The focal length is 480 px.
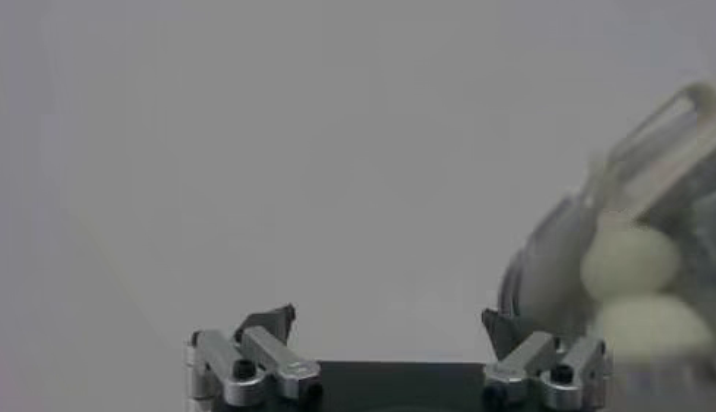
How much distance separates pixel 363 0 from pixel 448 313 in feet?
1.36

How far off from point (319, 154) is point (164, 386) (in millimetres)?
377

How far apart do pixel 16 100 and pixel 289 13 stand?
364 mm

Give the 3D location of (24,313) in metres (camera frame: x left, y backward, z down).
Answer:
(0.442, -0.645, 0.141)

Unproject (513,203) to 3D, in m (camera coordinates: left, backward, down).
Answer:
(-0.204, -0.628, -0.004)

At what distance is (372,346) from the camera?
63.3cm

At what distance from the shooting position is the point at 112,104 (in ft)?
2.04

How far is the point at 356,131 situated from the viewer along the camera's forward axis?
619mm

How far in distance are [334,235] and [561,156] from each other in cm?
31.3

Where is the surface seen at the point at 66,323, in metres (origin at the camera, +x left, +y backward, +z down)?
(0.387, -0.648, 0.156)

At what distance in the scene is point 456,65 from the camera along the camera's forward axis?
2.002 ft

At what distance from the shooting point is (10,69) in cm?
61.2

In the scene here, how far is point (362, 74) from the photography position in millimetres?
614

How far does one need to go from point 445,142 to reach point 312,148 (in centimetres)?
17.1

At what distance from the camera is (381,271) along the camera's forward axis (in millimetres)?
636

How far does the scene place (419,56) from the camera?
608mm

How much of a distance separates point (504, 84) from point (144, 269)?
52.8cm

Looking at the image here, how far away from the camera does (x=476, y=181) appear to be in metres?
0.62
